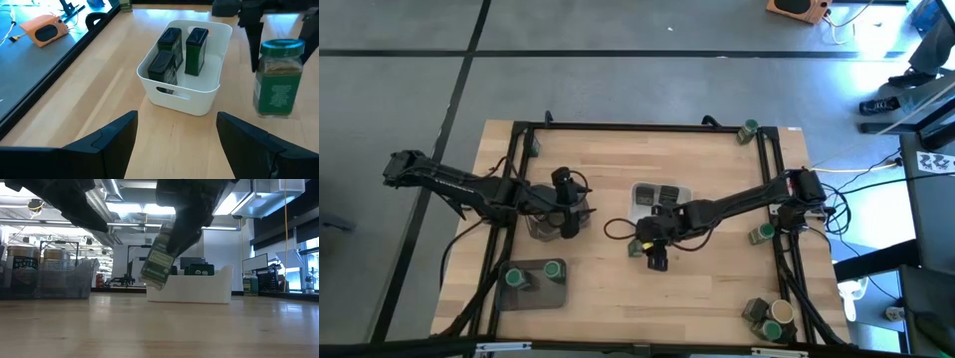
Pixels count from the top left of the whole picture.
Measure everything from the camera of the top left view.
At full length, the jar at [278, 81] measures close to 10.5 centimeters.
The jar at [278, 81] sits 20.4 centimeters from the camera.
